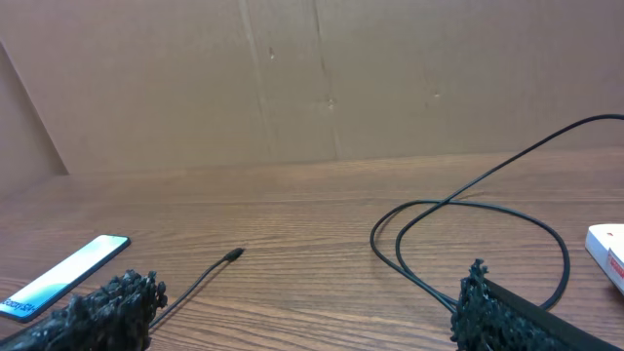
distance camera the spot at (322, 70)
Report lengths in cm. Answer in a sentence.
The camera is separated from the spot at (322, 70) by 59.2cm.
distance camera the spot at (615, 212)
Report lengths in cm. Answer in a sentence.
The camera is separated from the spot at (615, 212) by 37.1cm.
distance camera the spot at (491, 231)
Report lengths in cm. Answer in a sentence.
The camera is separated from the spot at (491, 231) by 37.9cm.
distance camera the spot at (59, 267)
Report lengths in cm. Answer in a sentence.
The camera is separated from the spot at (59, 267) by 46.4cm.
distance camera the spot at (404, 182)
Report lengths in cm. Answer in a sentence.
The camera is separated from the spot at (404, 182) by 52.6cm.
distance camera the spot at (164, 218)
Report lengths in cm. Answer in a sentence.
The camera is separated from the spot at (164, 218) by 56.5cm.
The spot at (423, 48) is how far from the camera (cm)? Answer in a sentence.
Along the camera's viewing axis, the spot at (423, 48) is 52.9cm out.
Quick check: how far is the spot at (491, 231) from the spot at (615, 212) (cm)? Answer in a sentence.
The distance of the spot at (491, 231) from the spot at (615, 212) is about 14.5cm.
